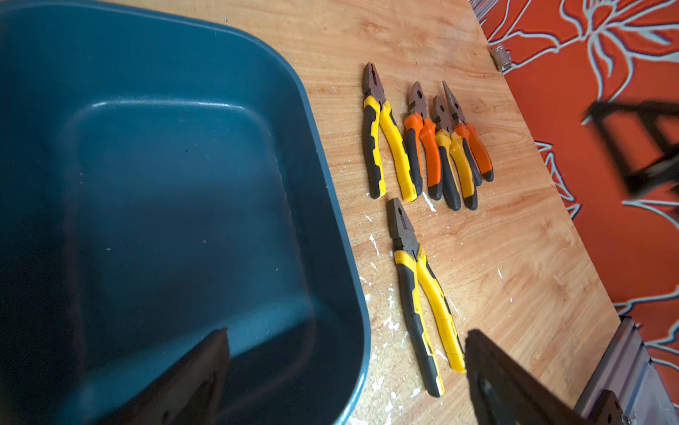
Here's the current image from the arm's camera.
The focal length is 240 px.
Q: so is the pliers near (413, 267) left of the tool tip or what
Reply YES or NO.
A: NO.
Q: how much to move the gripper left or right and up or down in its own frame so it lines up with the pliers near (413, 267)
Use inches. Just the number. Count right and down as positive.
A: 2.9, 2.9
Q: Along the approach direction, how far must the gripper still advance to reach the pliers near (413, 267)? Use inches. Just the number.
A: 5.0
